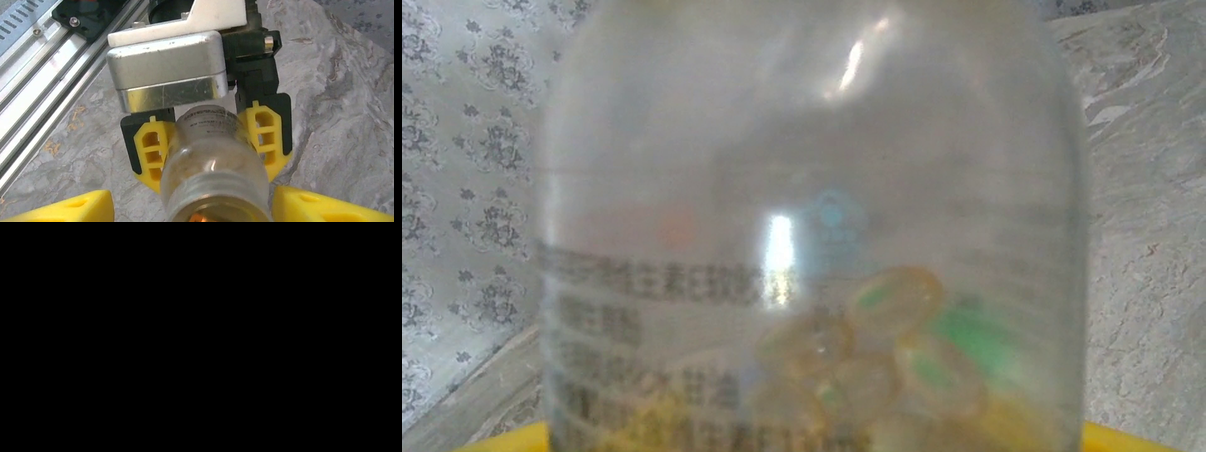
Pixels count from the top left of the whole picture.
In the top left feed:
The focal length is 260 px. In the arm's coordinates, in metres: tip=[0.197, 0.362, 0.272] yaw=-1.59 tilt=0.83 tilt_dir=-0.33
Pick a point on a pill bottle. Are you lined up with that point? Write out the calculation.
Pill bottle: at (215, 195)
Spot straight below the gripper: (192, 200)
Gap right in the image ≈ 0.004 m
Gap up in the image ≈ 0.001 m
Image right, in the arm's axes = (cos(yaw), sin(yaw)) = (cos(-1.59), sin(-1.59)) = (-0.019, -1.000)
Image up, in the arm's axes = (-sin(yaw), cos(yaw)) = (1.000, -0.019)
Move = gap right · image right + gap up · image up = 0.004 · (-0.019, -1.000) + 0.001 · (1.000, -0.019) = (0.001, -0.004) m
Target = tip + move = (0.197, 0.362) + (0.001, -0.004) = (0.198, 0.358) m
Length of the move = √(0.001² + (-0.004)²) = 0.004 m
Lined up (within 0.02 m)? 0.004 < 0.02, so yes
